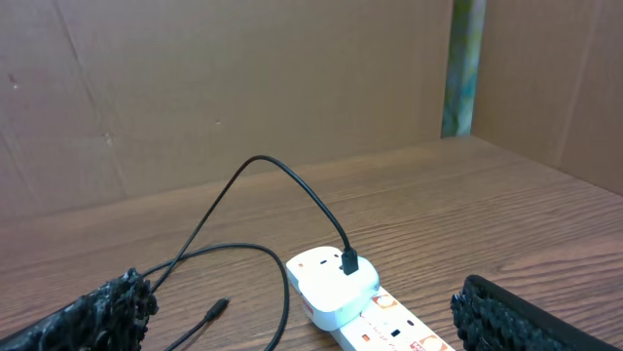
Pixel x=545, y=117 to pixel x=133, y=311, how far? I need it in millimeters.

About 653 mm, straight-line.

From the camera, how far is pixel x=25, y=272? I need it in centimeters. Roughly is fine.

42 cm from the camera.

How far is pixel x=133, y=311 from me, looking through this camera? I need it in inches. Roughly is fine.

Roughly 3 in.

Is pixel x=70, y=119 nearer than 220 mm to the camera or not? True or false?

False.

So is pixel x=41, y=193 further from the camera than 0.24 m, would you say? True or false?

True.

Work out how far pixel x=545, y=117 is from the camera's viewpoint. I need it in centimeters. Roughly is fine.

I'd say 54 cm.

